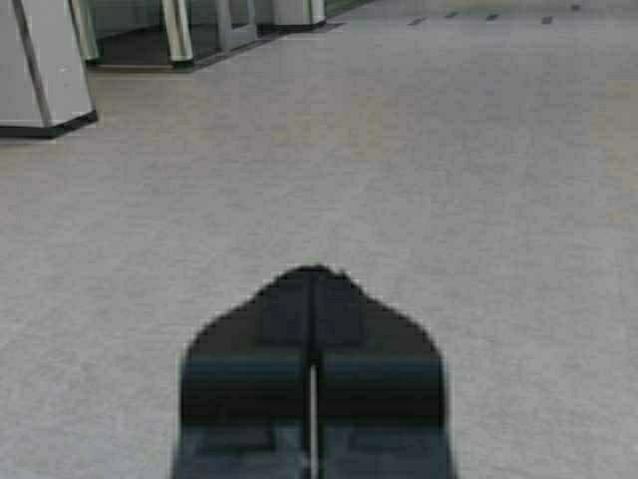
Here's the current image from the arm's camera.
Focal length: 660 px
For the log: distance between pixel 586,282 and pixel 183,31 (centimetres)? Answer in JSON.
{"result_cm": 527}

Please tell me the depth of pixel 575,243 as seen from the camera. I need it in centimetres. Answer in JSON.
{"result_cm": 252}

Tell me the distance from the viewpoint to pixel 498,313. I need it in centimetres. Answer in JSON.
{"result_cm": 210}

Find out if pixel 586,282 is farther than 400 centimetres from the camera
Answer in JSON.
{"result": false}

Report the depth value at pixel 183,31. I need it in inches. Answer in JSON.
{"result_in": 254}

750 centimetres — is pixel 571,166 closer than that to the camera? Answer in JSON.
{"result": true}

